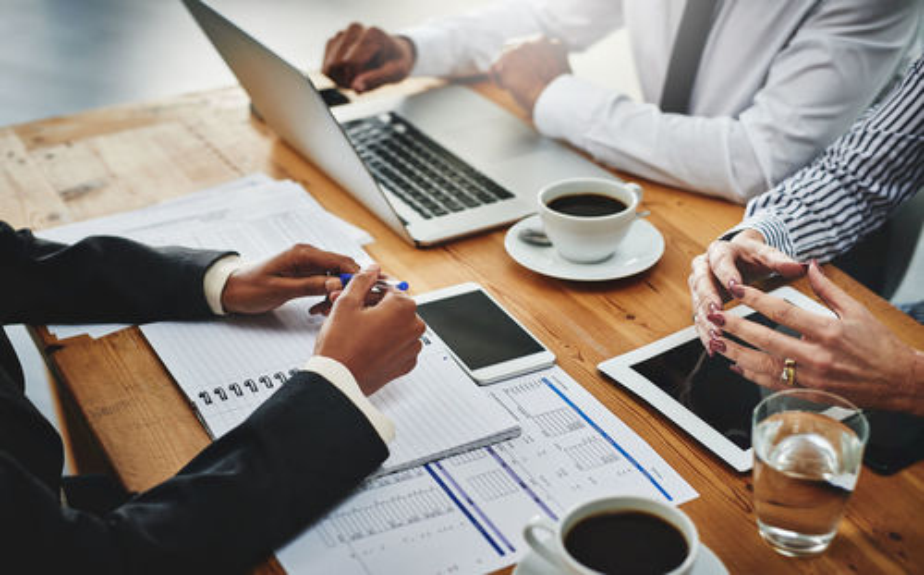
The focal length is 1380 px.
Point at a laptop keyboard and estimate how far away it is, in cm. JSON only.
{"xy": [420, 167], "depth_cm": 127.9}
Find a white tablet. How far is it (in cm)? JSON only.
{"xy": [701, 385], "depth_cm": 98.1}
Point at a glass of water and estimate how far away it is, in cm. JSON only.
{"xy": [804, 466], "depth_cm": 86.3}
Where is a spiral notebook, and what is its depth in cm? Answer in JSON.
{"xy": [287, 342], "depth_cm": 102.1}
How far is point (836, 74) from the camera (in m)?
1.227
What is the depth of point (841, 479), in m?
0.845
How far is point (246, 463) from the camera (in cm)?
86.2
